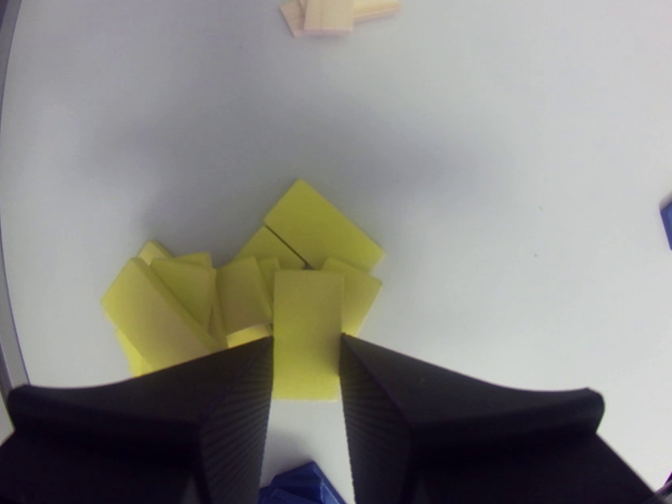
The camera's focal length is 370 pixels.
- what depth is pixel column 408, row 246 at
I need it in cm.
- About 13.5 centimeters from the camera.
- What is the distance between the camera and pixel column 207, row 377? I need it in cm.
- The depth is 7.6 centimeters.
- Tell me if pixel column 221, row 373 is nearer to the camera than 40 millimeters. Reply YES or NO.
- NO
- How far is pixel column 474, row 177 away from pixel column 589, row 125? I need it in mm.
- approx 67 millimeters
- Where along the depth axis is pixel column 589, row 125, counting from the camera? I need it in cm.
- 12.9 centimeters, roughly.
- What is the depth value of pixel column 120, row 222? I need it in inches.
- Looks like 5.6 inches.
